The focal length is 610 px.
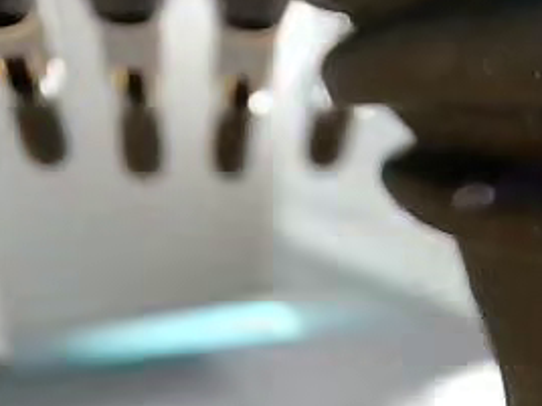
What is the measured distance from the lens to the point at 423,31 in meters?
0.06

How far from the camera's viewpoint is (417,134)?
3.05 inches

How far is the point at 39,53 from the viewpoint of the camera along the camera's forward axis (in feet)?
0.45

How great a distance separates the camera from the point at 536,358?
80 millimetres

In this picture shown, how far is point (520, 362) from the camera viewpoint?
3.22 inches
